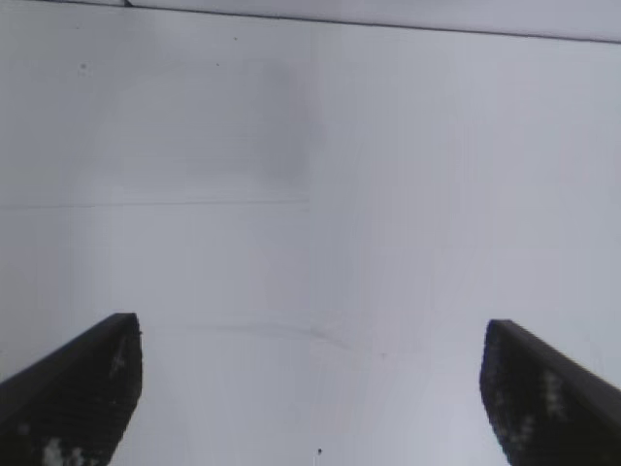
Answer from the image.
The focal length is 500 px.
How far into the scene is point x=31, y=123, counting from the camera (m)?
0.290 m
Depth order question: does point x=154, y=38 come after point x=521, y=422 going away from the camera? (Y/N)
Y
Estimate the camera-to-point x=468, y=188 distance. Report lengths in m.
0.284 m
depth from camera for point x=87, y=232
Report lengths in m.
0.288 m
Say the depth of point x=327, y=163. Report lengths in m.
0.286 m
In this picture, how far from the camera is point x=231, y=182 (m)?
0.287 m
